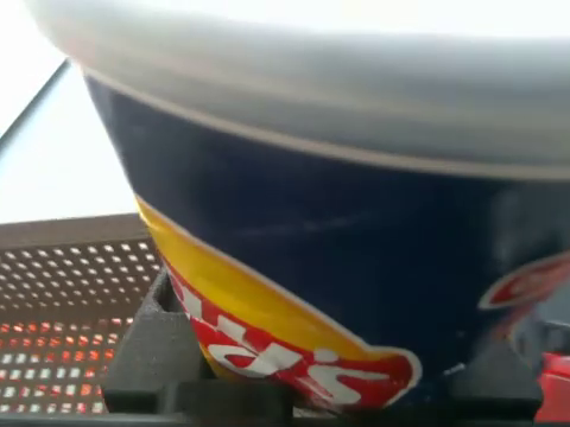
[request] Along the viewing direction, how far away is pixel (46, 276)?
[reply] Looks like 9.0 inches.
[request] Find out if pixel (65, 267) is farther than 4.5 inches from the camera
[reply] Yes.
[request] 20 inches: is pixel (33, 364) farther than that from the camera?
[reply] No.
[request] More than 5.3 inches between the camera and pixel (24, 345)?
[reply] Yes.
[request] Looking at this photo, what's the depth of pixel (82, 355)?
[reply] Maybe 9.7 inches.
